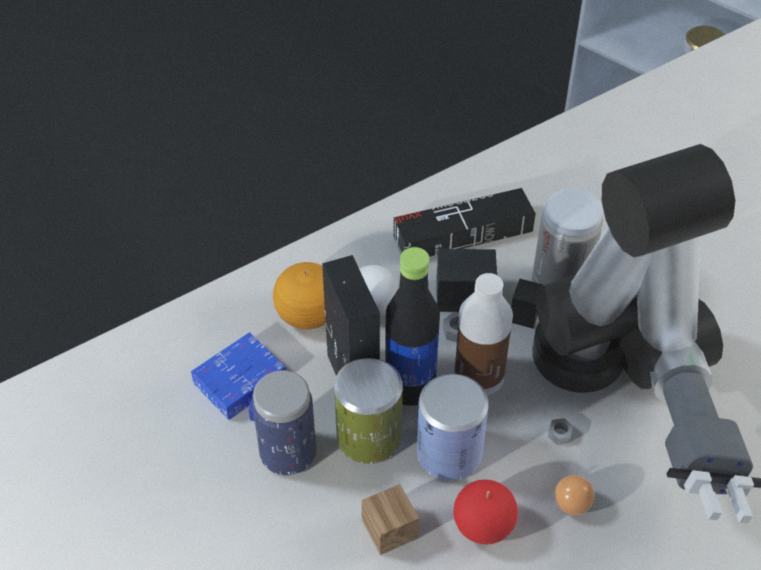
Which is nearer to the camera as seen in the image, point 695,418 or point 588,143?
point 695,418

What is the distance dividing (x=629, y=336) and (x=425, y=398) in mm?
268

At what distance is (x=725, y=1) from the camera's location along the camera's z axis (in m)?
2.18

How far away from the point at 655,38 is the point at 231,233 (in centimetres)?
102.9

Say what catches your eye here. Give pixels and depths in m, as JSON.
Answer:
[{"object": "block", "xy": [525, 303], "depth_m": 1.446}, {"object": "box", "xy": [349, 314], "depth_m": 1.271}]

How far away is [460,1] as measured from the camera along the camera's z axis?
329.3 cm

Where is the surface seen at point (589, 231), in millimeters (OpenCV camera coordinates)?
(243, -62, 1393)

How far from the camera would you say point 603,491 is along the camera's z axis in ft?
4.38

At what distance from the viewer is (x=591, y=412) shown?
1.40m

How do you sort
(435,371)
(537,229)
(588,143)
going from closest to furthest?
(435,371)
(537,229)
(588,143)

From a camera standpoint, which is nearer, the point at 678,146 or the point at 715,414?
the point at 715,414

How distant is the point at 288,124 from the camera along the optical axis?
2981 mm

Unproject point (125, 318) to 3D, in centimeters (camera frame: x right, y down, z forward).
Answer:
(-55.1, 7.3, 259.5)

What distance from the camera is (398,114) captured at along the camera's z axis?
3.00 m

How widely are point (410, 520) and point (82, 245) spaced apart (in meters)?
1.67

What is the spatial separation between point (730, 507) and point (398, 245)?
0.52 meters

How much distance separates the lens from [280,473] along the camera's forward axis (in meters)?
1.34

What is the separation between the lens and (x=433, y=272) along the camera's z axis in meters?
1.53
